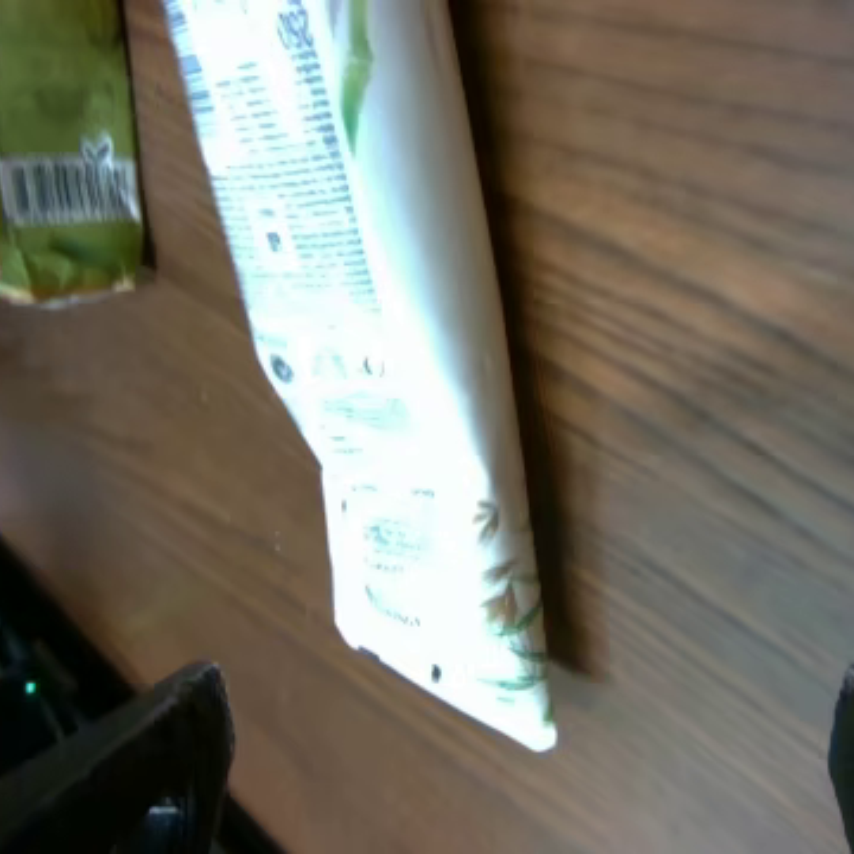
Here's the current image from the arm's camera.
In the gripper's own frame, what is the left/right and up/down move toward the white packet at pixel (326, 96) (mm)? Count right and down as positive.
-37, -67
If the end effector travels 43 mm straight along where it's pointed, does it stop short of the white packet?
Yes.
